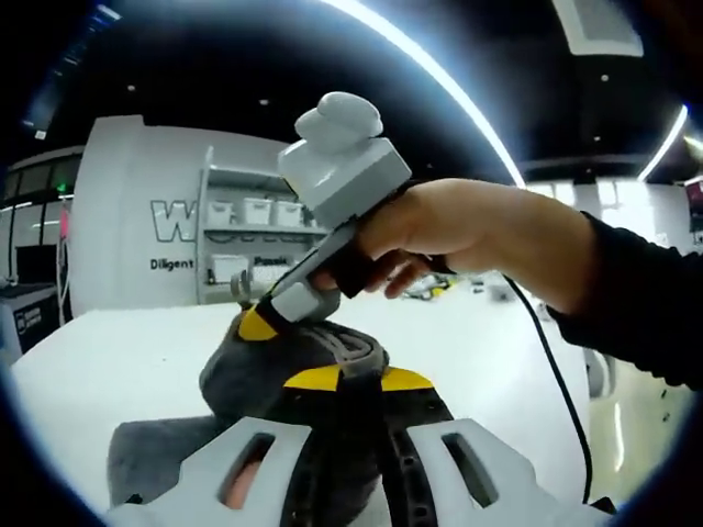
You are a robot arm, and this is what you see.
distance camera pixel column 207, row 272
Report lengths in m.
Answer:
2.04 m
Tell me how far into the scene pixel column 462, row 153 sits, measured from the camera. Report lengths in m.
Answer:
3.59 m
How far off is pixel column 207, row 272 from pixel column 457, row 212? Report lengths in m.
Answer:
2.49 m
